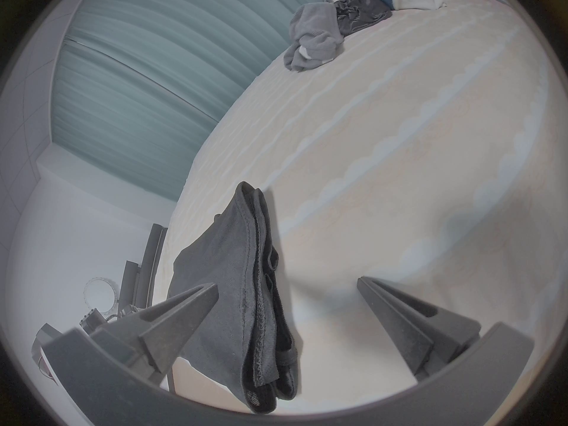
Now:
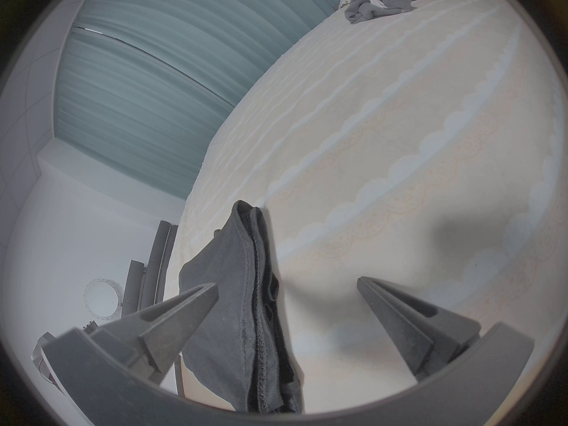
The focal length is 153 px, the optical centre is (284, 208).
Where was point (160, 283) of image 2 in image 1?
[152, 281]
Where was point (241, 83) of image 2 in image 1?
[222, 99]
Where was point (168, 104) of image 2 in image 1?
[156, 118]
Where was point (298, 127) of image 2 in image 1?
[209, 212]
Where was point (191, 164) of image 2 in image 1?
[179, 172]
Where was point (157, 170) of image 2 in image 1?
[149, 176]
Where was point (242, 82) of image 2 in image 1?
[224, 98]
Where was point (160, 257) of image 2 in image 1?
[153, 258]
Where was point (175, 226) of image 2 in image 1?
[166, 228]
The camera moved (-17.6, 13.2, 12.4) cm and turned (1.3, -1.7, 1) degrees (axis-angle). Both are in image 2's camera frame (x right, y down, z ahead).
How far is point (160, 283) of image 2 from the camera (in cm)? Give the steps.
Same point in image 1: (152, 281)
Lens distortion: too large to triangulate
Depth ≈ 140.5 cm
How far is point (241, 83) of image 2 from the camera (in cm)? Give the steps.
Same point in image 1: (222, 99)
Lens distortion: too large to triangulate
Depth ≈ 111.0 cm
